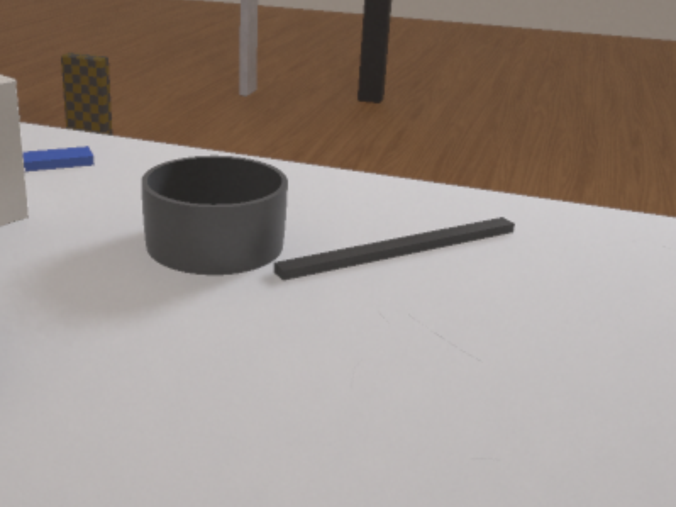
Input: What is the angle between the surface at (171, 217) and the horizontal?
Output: 89°
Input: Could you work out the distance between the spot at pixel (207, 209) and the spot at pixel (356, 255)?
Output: 7 cm
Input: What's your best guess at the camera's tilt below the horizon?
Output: 25°
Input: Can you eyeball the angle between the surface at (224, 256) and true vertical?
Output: 3°
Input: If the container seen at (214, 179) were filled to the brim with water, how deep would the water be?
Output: 3 cm
